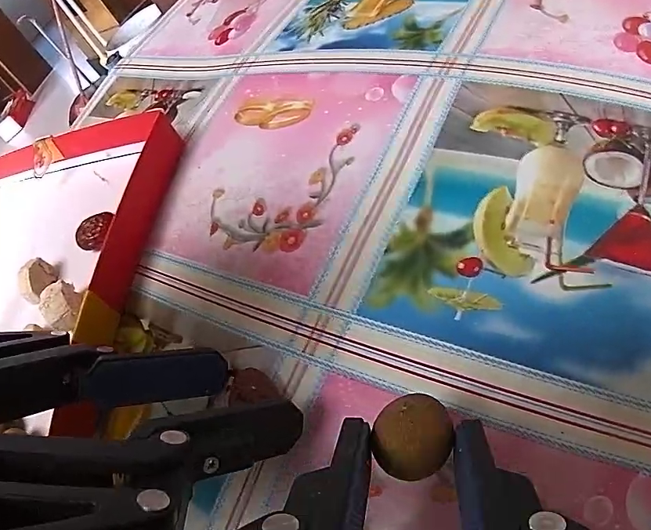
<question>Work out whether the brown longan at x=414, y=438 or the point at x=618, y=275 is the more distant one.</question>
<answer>point at x=618, y=275</answer>
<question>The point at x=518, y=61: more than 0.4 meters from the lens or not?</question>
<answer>no</answer>
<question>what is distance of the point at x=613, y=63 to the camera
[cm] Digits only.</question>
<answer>19.1</answer>
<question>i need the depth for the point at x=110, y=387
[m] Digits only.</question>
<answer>0.152</answer>
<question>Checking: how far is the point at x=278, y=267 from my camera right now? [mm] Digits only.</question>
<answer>205</answer>
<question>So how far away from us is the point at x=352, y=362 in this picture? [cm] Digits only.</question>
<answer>17.0</answer>
